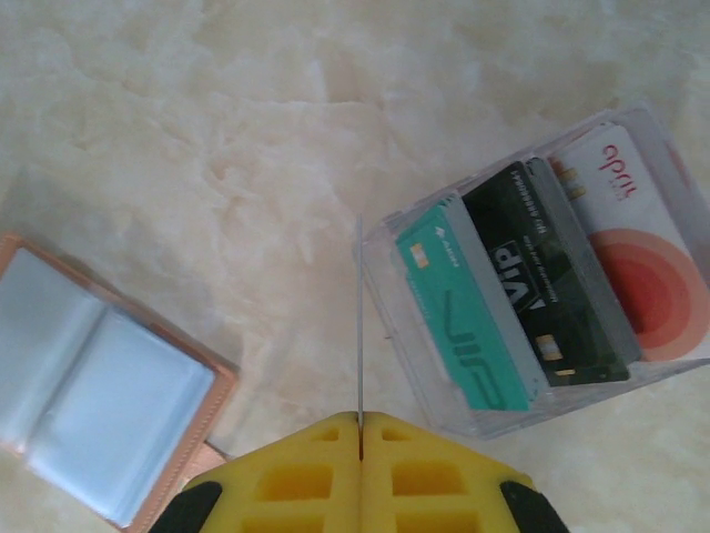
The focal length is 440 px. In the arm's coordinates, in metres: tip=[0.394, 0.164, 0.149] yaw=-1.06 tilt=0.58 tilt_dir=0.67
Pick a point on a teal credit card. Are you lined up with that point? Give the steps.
Teal credit card: pixel (469, 341)
Spot straight below the gripper: (382, 370)
Gap right in the picture ~ 0.038 m
Gap up in the picture ~ 0.017 m
Picture right, in the arm's axes = (cos(yaw), sin(yaw)) = (cos(-1.06), sin(-1.06)) = (0.489, -0.872)
Picture up, in the arm's axes = (-sin(yaw), cos(yaw)) = (0.872, 0.489)
Move = gap right * picture right + gap up * picture up = 0.038 * (0.489, -0.872) + 0.017 * (0.872, 0.489) = (0.033, -0.025) m
Target = tip + move = (0.394, 0.164) + (0.033, -0.025) = (0.427, 0.139) m
Length of the move = sqrt(0.033**2 + (-0.025)**2) = 0.041 m
Lined up (within 0.02 m)? 0.041 >= 0.02, so no
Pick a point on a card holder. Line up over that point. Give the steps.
Card holder: pixel (112, 400)
Spot straight below the gripper: (382, 370)
Gap right in the picture ~ -0.144 m
Gap up in the picture ~ -0.016 m
Picture right, in the arm's axes = (cos(yaw), sin(yaw)) = (cos(-1.06), sin(-1.06)) = (0.489, -0.872)
Picture up, in the arm's axes = (-sin(yaw), cos(yaw)) = (0.872, 0.489)
Move = gap right * picture right + gap up * picture up = -0.144 * (0.489, -0.872) + (-0.016) * (0.872, 0.489) = (-0.084, 0.118) m
Target = tip + move = (0.394, 0.164) + (-0.084, 0.118) = (0.310, 0.282) m
Length of the move = sqrt((-0.084)**2 + 0.118**2) = 0.145 m
Lined up to begin with (within 0.02 m)? 0.145 >= 0.02, so no
